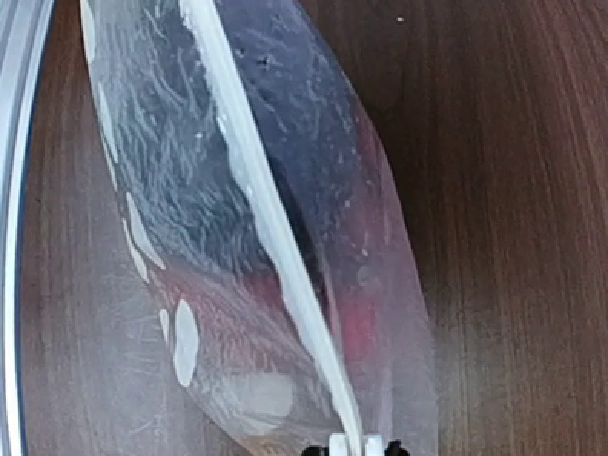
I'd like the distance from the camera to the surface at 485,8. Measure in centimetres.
Approx. 35.7 centimetres.
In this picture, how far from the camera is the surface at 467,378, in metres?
Approx. 0.300 metres.
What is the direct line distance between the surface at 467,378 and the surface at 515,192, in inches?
Approx. 4.9 inches.
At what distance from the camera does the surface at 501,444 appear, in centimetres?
Approx. 28.9 centimetres.
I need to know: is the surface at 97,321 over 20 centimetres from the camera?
Yes.
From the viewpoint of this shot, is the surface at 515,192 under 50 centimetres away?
Yes.
